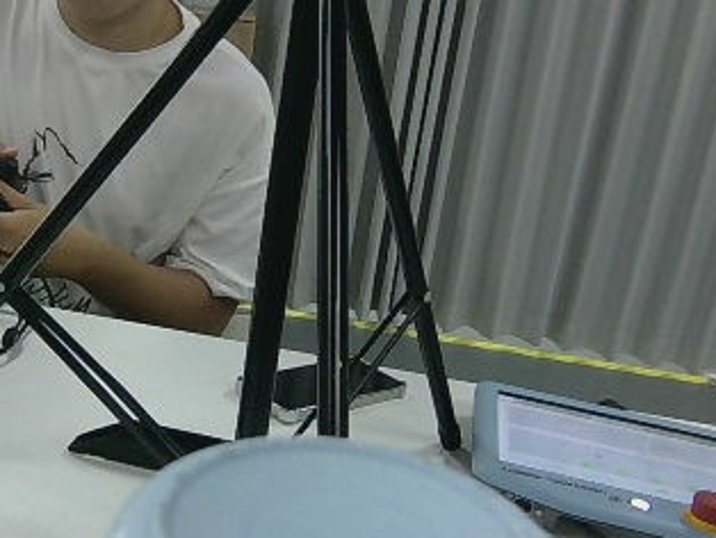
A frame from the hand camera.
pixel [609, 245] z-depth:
341 cm
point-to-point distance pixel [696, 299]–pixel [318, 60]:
302 cm
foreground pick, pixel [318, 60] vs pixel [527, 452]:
pixel [318, 60]
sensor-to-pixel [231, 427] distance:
92 cm
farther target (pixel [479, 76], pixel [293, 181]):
pixel [479, 76]
